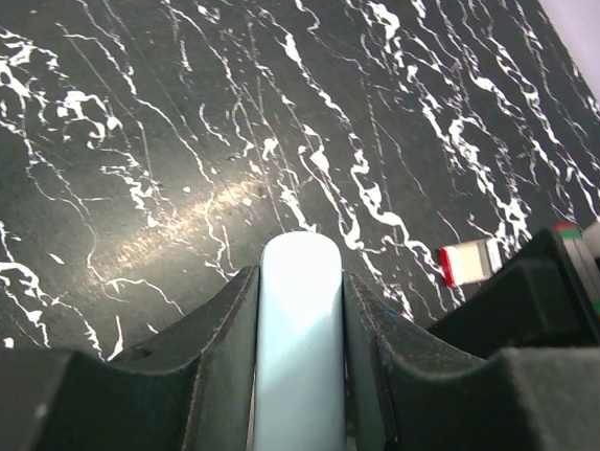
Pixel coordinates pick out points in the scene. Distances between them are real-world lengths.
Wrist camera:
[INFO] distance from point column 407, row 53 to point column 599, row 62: 31 centimetres
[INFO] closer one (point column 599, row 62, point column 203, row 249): point column 203, row 249
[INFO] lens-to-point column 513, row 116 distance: 48 centimetres
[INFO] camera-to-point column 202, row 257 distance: 32 centimetres
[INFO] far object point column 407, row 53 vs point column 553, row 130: point column 553, row 130
